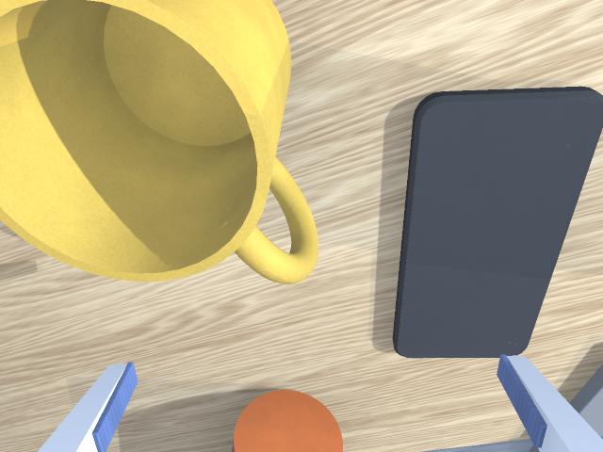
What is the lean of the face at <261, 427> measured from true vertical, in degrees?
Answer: 0
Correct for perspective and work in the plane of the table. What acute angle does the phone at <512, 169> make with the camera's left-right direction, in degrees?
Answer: 87
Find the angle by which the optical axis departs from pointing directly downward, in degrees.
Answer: 35
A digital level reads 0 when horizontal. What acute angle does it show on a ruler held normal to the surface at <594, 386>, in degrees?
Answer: 1
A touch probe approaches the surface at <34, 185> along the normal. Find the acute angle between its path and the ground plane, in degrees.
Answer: 0
